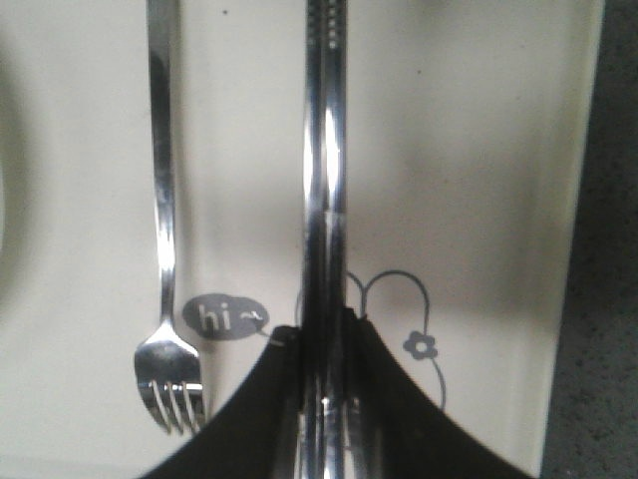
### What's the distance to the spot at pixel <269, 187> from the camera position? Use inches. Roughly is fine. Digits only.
7

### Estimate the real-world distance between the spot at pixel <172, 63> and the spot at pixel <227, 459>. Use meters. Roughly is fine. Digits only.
0.14

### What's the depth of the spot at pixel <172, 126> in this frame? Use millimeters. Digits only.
170

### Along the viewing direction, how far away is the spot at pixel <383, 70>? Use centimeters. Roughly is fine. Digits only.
16

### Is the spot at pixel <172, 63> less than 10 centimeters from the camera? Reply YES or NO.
NO.

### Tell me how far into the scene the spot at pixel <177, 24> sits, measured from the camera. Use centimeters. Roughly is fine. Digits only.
16

